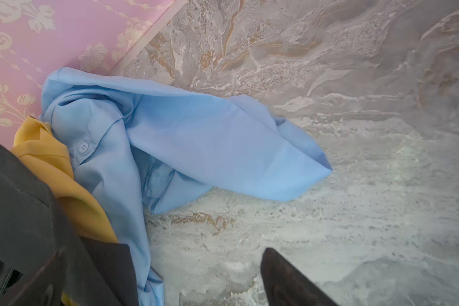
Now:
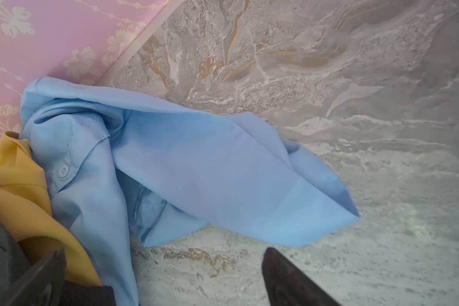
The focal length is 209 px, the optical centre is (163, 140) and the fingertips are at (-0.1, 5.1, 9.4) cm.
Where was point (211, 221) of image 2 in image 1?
[215, 183]
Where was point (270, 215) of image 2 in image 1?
[262, 174]
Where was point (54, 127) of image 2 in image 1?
[75, 109]
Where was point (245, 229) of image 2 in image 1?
[242, 187]
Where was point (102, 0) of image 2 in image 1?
[116, 1]
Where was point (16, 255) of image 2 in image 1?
[57, 209]
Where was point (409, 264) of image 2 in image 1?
[371, 208]
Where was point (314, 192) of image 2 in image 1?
[297, 153]
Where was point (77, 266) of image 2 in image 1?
[99, 226]
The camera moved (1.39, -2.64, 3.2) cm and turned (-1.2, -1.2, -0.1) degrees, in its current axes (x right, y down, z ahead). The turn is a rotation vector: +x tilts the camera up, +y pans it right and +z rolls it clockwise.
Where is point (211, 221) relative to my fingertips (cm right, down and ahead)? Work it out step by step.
Same point in image 1: (215, 183)
Lens distortion: small
Without the rotation = (215, 183) rotated by (1.2, 1.2, 0.1) degrees = (219, 179)
Parallax in y = 179 − 221 = -42 px
Pixels from centre = 179 − 140 = 39 px
Depth = (focal length × move down − pixels from centre × move ahead) ÷ parallax = (209 × (-2.64) − 39 × 3.2) ÷ (-42) = (-551.76 − 124.8) ÷ (-42) = -676.56 ÷ (-42) = 16.1 cm
Right of the camera ≈ 3.7 cm
Down from the camera ≈ 5.8 cm
From the fingertips = (right, down, depth) − fingertips = (3.7, 5.8, 16.1) − (-0.1, 5.1, 9.4) = (3.8, 0.7, 6.7) cm
Is that point where the fingertips would close? no
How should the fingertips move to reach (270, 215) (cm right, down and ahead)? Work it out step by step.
Same point in image 1: (262, 174)
Lens distortion: small
Without the rotation = (262, 174) rotated by (1.2, 1.2, 0.1) degrees = (267, 170)
Parallax in y = 170 − 215 = -45 px
Pixels from centre = 170 − 140 = 30 px
Depth = (focal length × move down − pixels from centre × move ahead) ÷ parallax = (209 × (-2.64) − 30 × 3.2) ÷ (-45) = (-551.76 − 96) ÷ (-45) = -647.76 ÷ (-45) = 14.4 cm
Right of the camera ≈ 7.4 cm
Down from the camera ≈ 4.8 cm
From the fingertips = (right, down, depth) − fingertips = (7.4, 4.8, 14.4) − (-0.1, 5.1, 9.4) = (7.5, -0.3, 5.0) cm
Is that point where the fingertips would close? no
